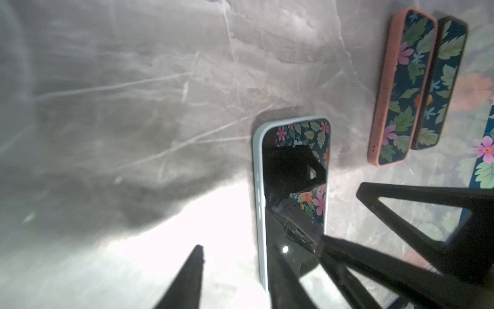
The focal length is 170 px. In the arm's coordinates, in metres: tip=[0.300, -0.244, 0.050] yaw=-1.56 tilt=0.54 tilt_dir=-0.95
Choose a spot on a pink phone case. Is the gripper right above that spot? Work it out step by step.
Pink phone case: at (412, 34)
Where the gripper would land: (212, 221)
Error right in the image ≈ 0.209 m
Error up in the image ≈ 0.150 m
Image right, in the arm's axes = (cos(yaw), sin(yaw)) = (cos(-1.56), sin(-1.56)) = (0.011, -1.000)
Image up, in the arm's axes = (-sin(yaw), cos(yaw)) = (1.000, 0.011)
Move = error right · image right + error up · image up = 0.209 · (0.011, -1.000) + 0.150 · (1.000, 0.011) = (0.152, -0.207) m
Target = tip + move = (0.300, -0.244) + (0.152, -0.207) = (0.452, -0.451) m
Distance to move = √(0.152² + (-0.207)²) = 0.257 m
Lined up (within 0.02 m)? 0.257 ≥ 0.02, so no
